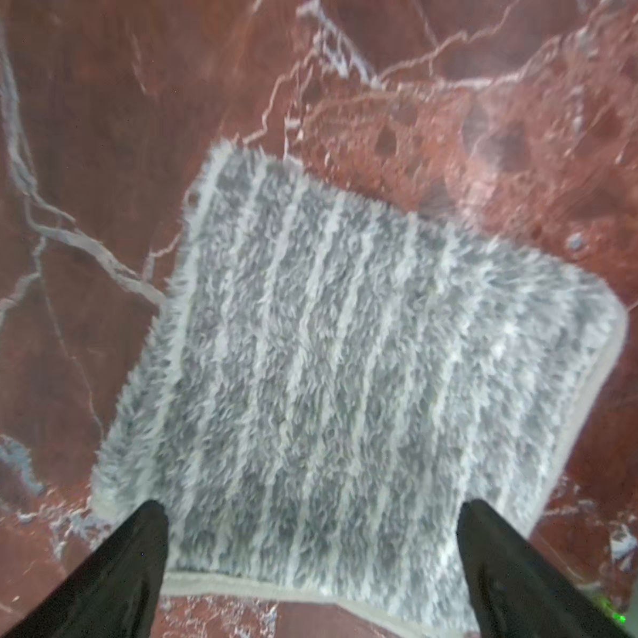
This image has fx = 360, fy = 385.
**How far do I shift left or right to line up with the grey cloth at pixel (368, 362) (cm)?**
1.8 cm to the right.

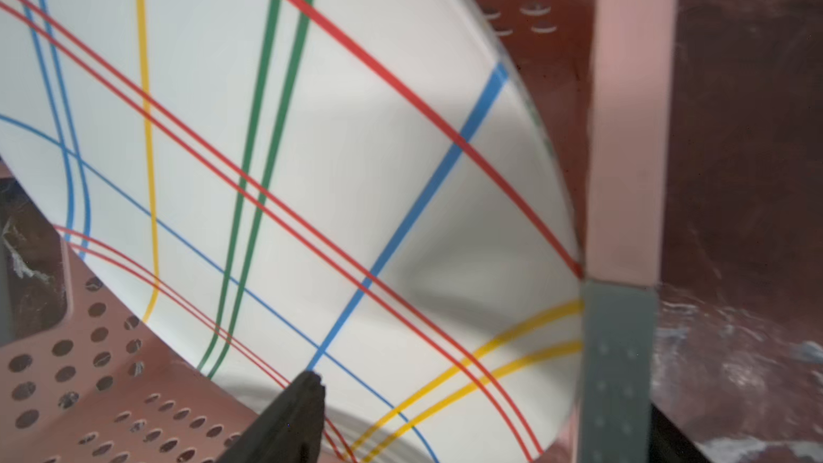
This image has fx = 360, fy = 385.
**How far do I shift left or right to line up with the pink perforated plastic basket at pixel (109, 436) (cm)?**
19.1 cm to the left.

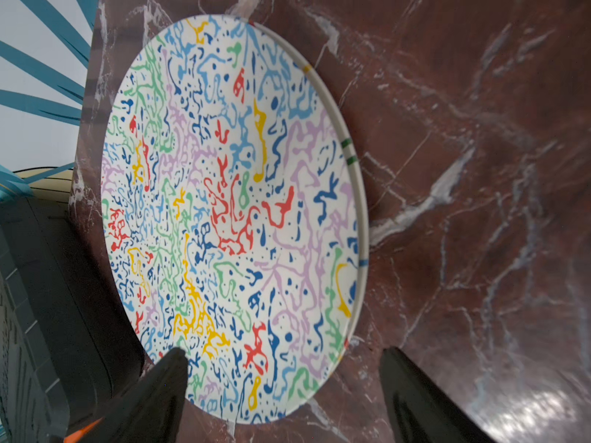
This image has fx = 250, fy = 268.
**How far do I shift left or right to line up with the plate at pixel (233, 194) (cm)?**
3.3 cm to the left.

